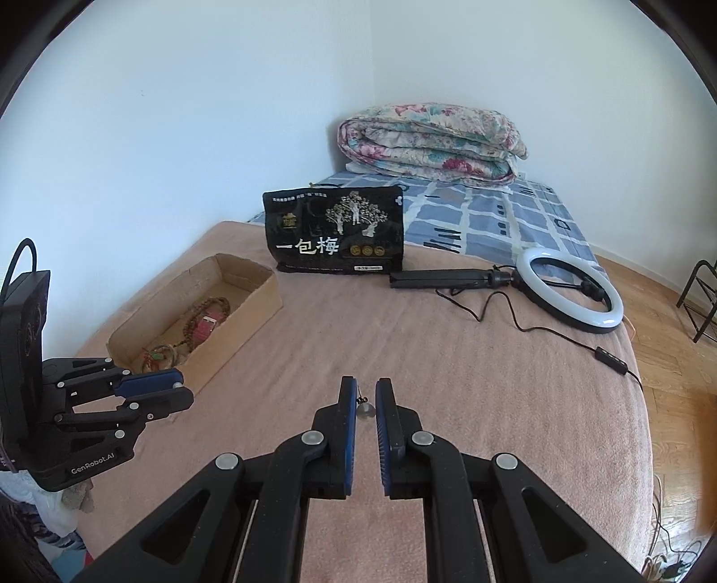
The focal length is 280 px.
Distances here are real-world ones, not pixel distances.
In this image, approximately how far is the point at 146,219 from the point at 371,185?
74.1 centimetres

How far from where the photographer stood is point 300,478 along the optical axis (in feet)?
0.203

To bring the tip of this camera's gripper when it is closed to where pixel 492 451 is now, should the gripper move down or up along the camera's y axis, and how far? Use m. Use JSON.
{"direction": "down", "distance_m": 0.107}

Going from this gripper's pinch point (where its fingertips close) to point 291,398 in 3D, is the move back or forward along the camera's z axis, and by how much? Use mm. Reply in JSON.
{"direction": "forward", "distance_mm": 168}

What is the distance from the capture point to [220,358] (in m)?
0.321

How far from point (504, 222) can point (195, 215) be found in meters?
0.845

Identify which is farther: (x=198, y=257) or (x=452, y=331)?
(x=198, y=257)

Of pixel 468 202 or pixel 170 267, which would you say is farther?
pixel 468 202

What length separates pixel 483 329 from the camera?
36.5 cm

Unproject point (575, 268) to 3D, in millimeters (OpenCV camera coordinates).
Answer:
(477, -95, 475)

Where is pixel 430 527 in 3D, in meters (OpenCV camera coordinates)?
(0.016, 0.050, 0.048)

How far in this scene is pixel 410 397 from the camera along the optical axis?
292 millimetres

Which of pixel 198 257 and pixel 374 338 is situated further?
pixel 198 257

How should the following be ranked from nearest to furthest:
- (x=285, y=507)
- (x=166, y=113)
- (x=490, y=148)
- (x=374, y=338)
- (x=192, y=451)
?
1. (x=285, y=507)
2. (x=192, y=451)
3. (x=374, y=338)
4. (x=166, y=113)
5. (x=490, y=148)

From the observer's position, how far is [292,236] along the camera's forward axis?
0.450 metres

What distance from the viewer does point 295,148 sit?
33.32 inches

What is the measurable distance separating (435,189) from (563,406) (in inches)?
33.00

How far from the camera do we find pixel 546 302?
1.234 ft

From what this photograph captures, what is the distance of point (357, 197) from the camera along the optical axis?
39.8 centimetres

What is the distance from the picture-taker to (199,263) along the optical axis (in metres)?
0.421

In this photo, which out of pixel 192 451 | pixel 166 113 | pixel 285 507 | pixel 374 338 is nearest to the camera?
pixel 285 507

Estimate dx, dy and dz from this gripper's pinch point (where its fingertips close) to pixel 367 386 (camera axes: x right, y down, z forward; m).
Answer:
(0.006, 0.049, 0.177)

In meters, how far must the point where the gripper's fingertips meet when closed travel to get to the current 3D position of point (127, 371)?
0.180

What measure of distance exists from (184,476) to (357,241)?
1.357 ft

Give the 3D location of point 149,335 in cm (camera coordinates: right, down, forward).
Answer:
(-34.6, 3.9, 35.2)

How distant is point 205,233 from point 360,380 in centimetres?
60.1

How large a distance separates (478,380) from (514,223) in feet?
1.945
